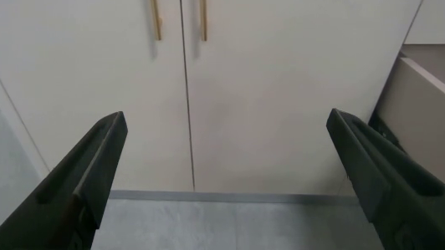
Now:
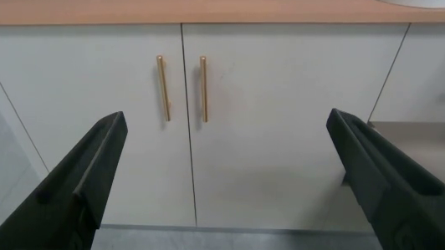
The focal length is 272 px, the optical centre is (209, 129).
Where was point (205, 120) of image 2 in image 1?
[204, 40]
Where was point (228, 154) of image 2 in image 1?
[232, 92]
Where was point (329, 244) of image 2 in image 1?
[344, 215]
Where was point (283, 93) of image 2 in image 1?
[299, 3]
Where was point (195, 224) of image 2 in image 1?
[192, 189]
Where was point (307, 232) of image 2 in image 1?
[319, 203]
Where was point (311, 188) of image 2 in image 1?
[328, 140]
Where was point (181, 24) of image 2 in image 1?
out of view
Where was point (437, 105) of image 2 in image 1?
out of view
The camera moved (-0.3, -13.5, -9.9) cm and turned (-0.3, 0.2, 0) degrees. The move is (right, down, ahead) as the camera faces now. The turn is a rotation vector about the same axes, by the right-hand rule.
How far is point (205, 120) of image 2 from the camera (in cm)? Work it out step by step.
In image 1: (204, 40)
Lens distortion: small
Corrected for the turn = (204, 40) rotated by (0.3, -0.2, 0) degrees = (203, 38)
Shift in y = 38 − 120 = -82 px
Pixels from centre = 38 − 129 = -91 px
Depth = (focal length × move down − pixels from centre × move ahead) ÷ shift = (272 × (-13.5) − (-91) × (-9.9)) ÷ (-82) = (-3672 − 900.9) ÷ (-82) = -4572.9 ÷ (-82) = 55.8 cm
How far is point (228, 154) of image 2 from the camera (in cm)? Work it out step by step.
In image 1: (232, 92)
Lens distortion: small
Corrected for the turn = (232, 92) rotated by (0.3, -0.2, 0) degrees = (231, 91)
Shift in y = 91 − 154 = -63 px
Pixels from centre = 91 − 129 = -38 px
Depth = (focal length × move down − pixels from centre × move ahead) ÷ shift = (272 × (-13.5) − (-38) × (-9.9)) ÷ (-63) = (-3672 − 376.2) ÷ (-63) = -4048.2 ÷ (-63) = 64.3 cm
